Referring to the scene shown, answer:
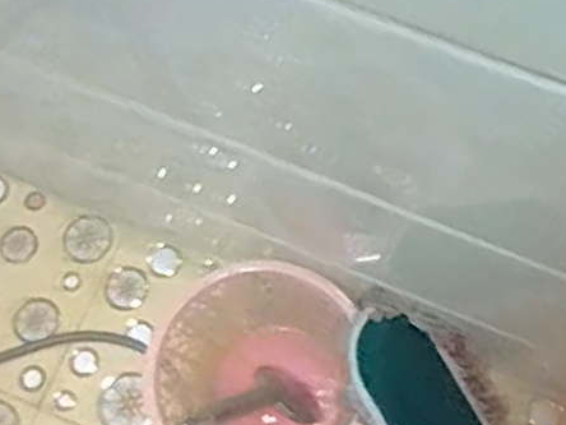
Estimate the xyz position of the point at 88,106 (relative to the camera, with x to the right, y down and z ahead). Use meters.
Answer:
(-0.287, -0.157, 1.320)

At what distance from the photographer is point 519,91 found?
111.3 centimetres

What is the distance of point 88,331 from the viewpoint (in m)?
1.243

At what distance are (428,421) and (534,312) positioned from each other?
244 mm

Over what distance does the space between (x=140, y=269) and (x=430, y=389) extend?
47.1 cm

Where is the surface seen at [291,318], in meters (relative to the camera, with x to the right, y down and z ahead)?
(0.011, 0.142, 1.166)

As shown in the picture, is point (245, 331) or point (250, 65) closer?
point (245, 331)

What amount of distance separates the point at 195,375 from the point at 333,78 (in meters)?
0.452

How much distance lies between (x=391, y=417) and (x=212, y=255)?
1.292 feet

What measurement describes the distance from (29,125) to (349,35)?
0.492 metres

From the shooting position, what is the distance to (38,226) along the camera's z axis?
1295 mm

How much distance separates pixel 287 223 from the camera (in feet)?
4.028

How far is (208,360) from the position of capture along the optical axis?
3.779 feet

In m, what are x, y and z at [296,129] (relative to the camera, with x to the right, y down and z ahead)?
(0.020, -0.122, 1.288)

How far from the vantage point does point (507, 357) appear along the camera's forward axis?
1.159 m

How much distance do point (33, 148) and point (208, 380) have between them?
0.446 metres

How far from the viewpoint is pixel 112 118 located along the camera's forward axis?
1313mm

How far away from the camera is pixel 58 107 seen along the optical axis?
1.323 metres

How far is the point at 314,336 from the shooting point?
46.04 inches

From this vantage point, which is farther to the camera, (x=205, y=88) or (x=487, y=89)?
(x=205, y=88)

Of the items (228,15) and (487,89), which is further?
(228,15)
